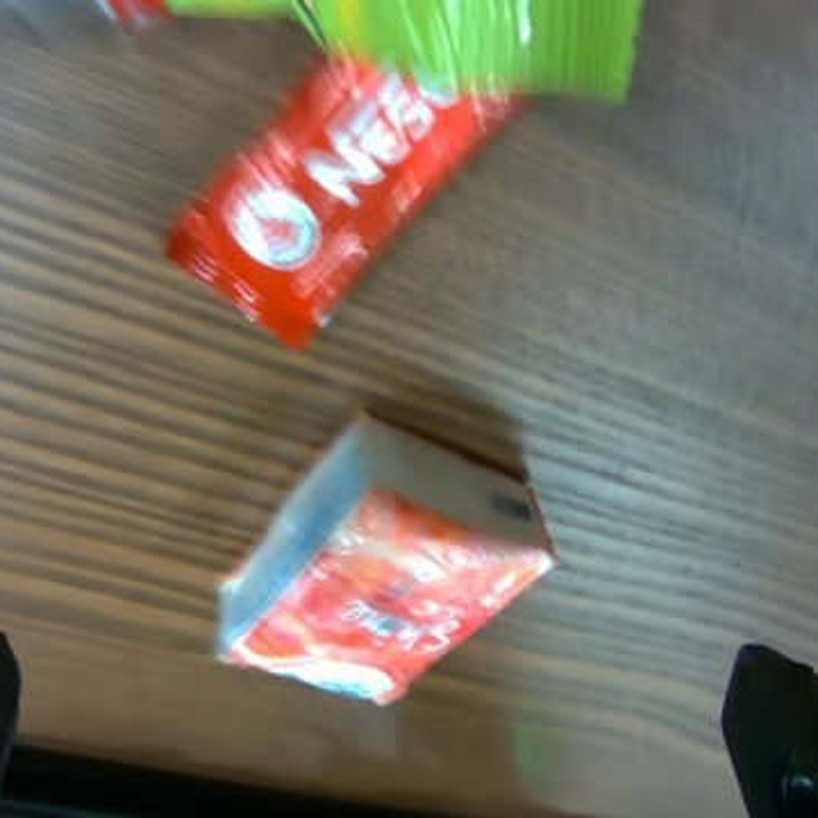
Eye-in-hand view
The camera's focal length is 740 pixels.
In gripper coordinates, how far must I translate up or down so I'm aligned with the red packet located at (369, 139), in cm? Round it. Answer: 6 cm up
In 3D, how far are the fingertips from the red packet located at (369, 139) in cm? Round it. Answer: 8 cm
